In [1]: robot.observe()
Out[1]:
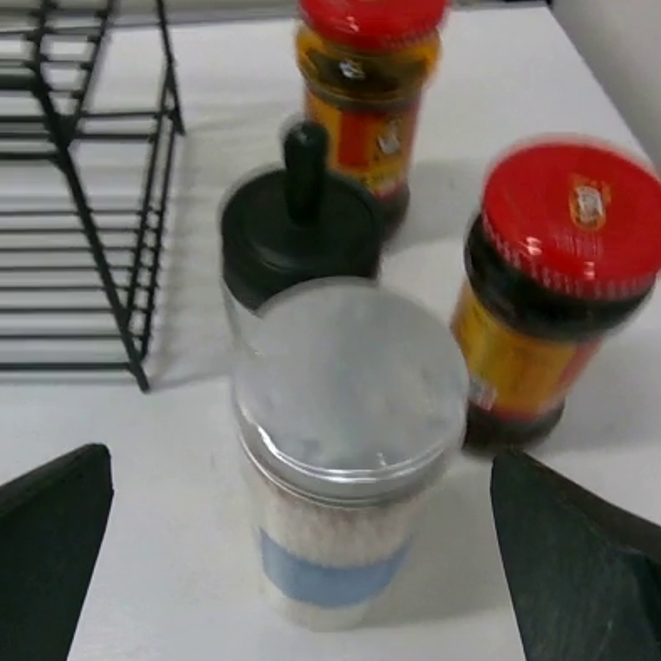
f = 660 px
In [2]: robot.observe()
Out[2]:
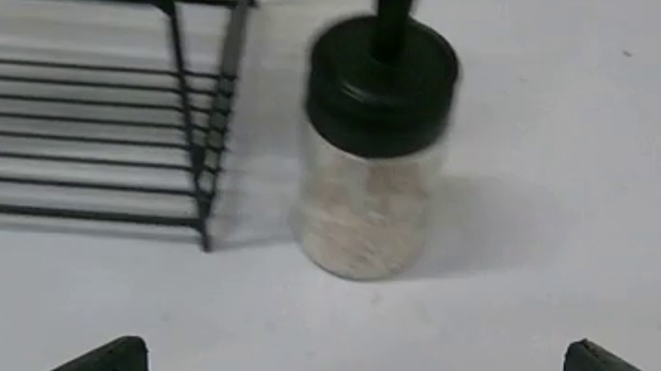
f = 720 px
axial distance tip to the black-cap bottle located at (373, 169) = 5.3 inches.
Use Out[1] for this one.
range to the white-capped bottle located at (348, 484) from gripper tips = 0.5 inches.
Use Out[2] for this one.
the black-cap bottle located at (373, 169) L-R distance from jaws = Right: 0.1 inches.
